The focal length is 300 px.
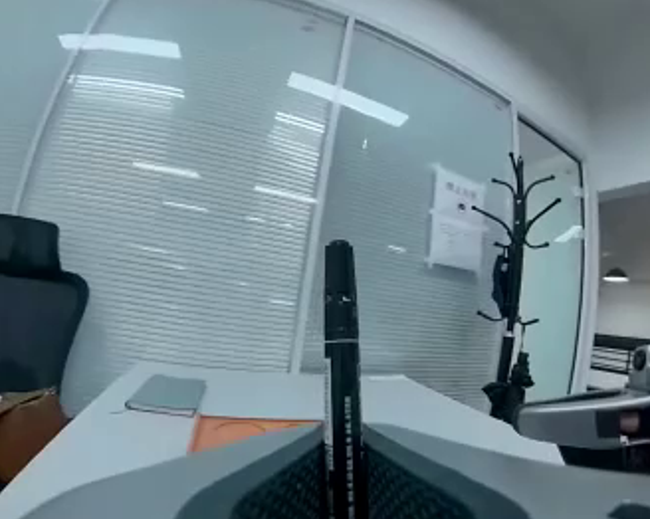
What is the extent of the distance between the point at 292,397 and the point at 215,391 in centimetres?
21.7

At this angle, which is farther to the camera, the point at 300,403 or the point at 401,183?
the point at 401,183

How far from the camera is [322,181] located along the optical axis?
1161 mm

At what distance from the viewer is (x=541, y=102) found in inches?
68.98

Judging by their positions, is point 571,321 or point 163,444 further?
point 571,321

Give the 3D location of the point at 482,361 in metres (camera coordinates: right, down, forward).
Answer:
(0.822, 0.532, 1.392)

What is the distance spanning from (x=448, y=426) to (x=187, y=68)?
1506mm

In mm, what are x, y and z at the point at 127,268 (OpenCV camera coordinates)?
(-668, 24, 923)

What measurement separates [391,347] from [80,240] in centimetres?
125.5

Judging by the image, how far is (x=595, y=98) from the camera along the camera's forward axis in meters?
1.908

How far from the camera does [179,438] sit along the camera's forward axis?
471mm

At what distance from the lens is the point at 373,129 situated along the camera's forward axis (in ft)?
4.176

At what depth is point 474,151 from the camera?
57.62 inches

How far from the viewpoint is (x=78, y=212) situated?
2.876 ft

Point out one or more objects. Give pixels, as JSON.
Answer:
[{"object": "black pen", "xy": [339, 367]}, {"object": "box", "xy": [250, 434]}]

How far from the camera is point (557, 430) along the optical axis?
0.158 meters

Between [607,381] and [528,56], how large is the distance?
2885 millimetres

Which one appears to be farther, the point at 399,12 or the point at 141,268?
the point at 399,12
